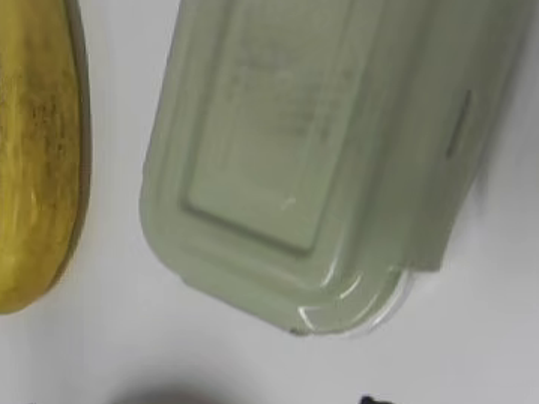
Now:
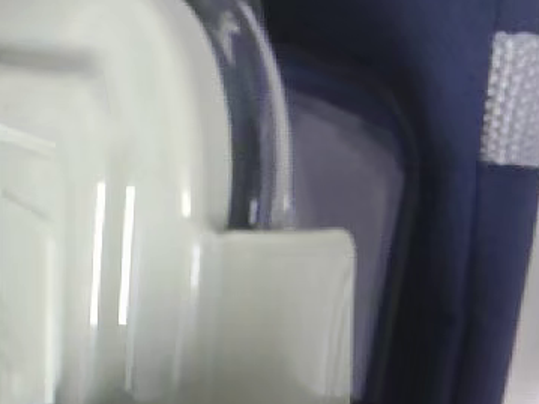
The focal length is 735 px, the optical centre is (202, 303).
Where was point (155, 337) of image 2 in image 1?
out of view
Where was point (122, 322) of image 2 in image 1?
out of view
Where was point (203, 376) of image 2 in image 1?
out of view
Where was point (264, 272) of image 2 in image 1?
out of view
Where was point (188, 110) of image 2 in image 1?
out of view
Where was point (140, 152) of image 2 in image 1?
out of view
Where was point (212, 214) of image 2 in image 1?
out of view
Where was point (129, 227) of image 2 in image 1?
out of view
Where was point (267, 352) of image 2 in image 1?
out of view
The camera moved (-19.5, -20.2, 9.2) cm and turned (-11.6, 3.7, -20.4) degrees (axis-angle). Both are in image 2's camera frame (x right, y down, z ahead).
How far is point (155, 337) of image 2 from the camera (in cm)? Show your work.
Same point in image 1: out of view, so can't triangulate
Depth by eye: about 9.1 cm
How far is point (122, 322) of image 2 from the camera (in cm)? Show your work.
Same point in image 1: out of view, so can't triangulate
Depth by eye: about 9.3 cm
